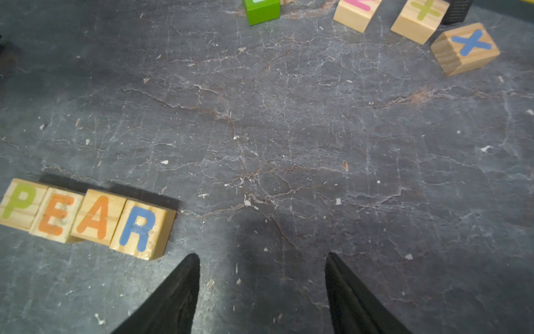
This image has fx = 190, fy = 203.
### How much up-down offset separates the light-wood letter block at (103, 205) from the TCP's approach line in the tool frame? (in centimetres)
up 0.6

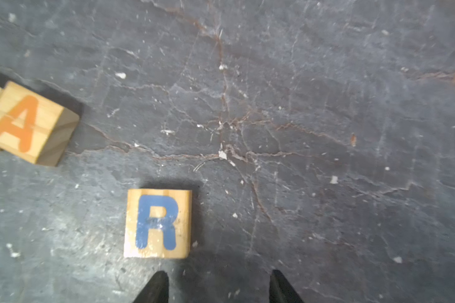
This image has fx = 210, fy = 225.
### How much up-down offset separates the block at (159, 210) from the TCP's approach line in the tool frame? (in centimetres)
up 2.7

